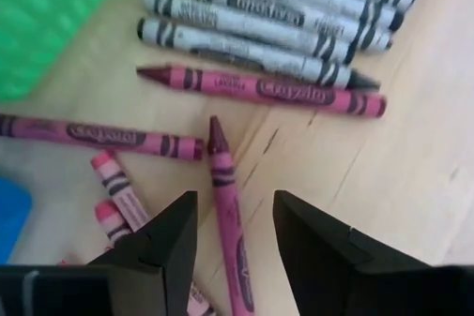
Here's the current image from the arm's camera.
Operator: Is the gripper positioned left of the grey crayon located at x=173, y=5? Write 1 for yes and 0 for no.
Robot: 0
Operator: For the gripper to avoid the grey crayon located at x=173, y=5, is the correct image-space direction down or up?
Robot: down
